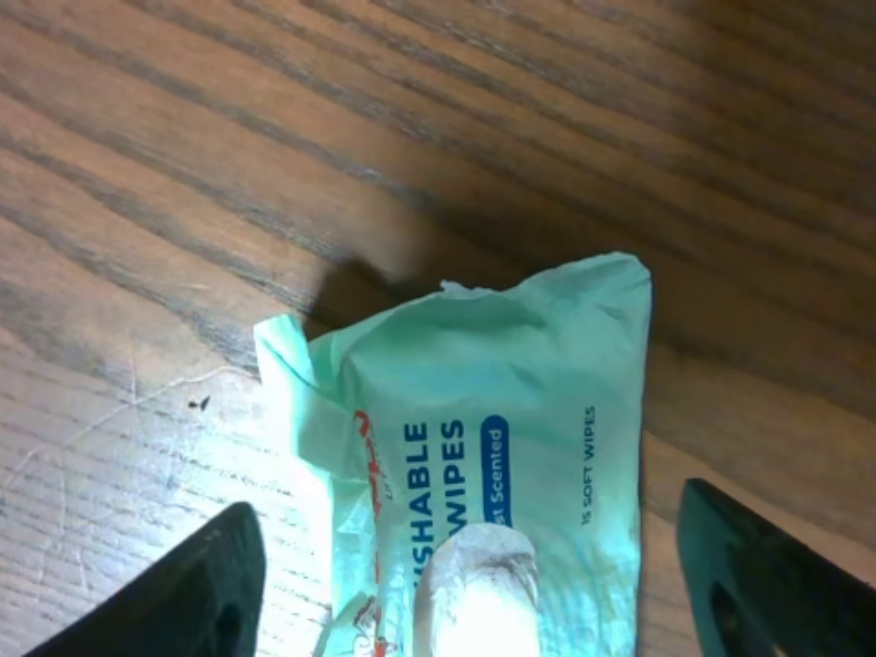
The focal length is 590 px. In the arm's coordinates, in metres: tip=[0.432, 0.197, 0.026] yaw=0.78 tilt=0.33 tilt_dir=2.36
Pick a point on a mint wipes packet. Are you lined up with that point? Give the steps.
Mint wipes packet: pixel (464, 398)
Spot straight below the gripper: (453, 473)
Error right in the image ~ 0.002 m
Error up in the image ~ 0.019 m
Image right, in the arm's axes = (cos(yaw), sin(yaw)) = (cos(0.78), sin(0.78)) = (0.711, 0.703)
Image up, in the arm's axes = (-sin(yaw), cos(yaw)) = (-0.703, 0.711)
Move = error right * image right + error up * image up = 0.002 * (0.711, 0.703) + 0.019 * (-0.703, 0.711) = (-0.012, 0.015) m
Target = tip + move = (0.432, 0.197) + (-0.012, 0.015) = (0.420, 0.212) m
Length of the move = sqrt((-0.012)**2 + 0.015**2) = 0.019 m
Lined up (within 0.02 m)? 0.019 < 0.02, so yes
